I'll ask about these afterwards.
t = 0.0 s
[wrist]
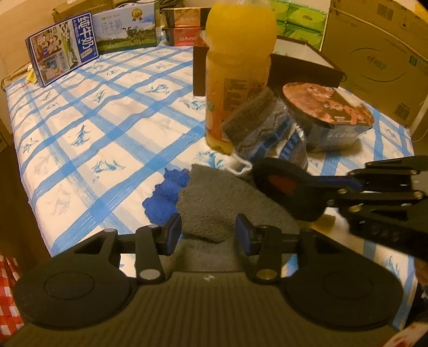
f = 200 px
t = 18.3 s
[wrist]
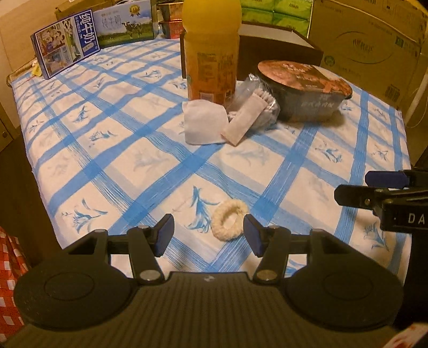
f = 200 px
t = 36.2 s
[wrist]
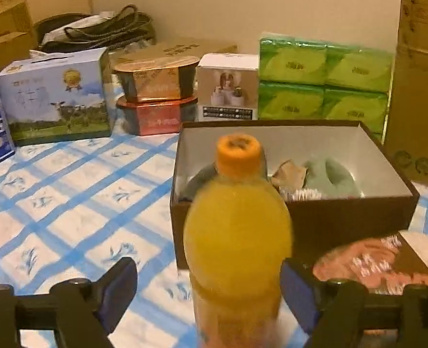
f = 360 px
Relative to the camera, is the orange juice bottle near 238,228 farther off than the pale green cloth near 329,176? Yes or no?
no
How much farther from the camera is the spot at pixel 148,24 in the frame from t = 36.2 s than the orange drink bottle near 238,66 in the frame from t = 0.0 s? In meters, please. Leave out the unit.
1.287
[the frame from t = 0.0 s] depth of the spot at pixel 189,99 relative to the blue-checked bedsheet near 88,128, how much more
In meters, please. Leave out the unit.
0.066
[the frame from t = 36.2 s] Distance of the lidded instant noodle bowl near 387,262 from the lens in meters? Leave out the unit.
0.378
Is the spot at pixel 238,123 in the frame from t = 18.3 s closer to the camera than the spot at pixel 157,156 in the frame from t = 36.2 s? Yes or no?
yes
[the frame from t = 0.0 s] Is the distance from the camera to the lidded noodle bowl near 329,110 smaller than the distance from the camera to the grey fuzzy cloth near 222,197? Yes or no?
no
